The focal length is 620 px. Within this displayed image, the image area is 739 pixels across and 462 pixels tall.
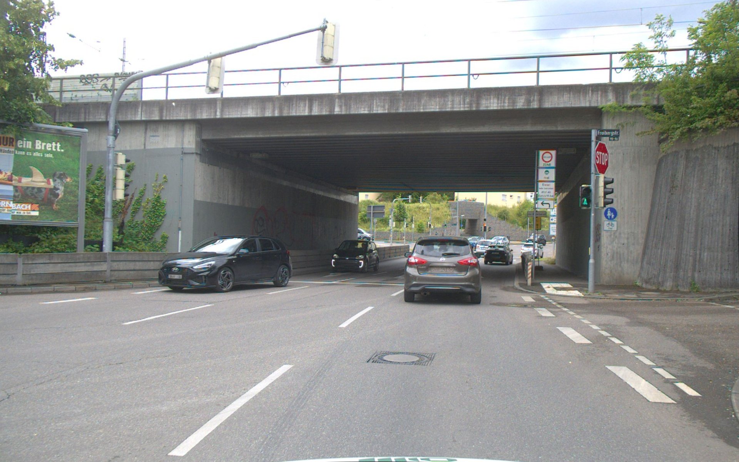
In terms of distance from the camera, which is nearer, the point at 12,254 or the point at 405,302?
the point at 405,302

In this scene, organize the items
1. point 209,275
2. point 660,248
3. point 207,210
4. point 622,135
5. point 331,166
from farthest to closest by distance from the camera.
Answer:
point 331,166 > point 207,210 > point 660,248 > point 622,135 > point 209,275

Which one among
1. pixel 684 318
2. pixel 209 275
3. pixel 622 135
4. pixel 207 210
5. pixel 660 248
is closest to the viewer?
pixel 684 318

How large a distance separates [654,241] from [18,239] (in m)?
19.5

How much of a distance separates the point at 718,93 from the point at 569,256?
55.8 feet

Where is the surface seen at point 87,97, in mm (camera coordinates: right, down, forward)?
(-13502, -5803, 29101)

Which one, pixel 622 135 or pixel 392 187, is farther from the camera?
pixel 392 187

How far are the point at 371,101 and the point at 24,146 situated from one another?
10889mm

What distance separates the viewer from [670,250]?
17904 mm

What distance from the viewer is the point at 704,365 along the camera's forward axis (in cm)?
746

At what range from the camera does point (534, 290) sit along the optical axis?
18288 mm

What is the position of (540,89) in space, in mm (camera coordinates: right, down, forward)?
(5396, -4279, 20336)

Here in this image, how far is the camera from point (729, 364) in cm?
751

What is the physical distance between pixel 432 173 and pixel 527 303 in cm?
1951

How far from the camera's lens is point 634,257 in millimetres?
19817

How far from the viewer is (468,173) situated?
3299 centimetres

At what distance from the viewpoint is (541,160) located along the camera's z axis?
22516 mm

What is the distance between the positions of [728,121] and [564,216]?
20.4 meters

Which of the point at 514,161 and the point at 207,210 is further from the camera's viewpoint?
the point at 514,161

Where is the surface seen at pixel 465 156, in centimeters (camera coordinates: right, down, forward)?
(394, -294, 2728)

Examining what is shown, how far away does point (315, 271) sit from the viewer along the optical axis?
2854cm

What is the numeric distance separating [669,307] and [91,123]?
21032mm

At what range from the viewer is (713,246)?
16.8 metres
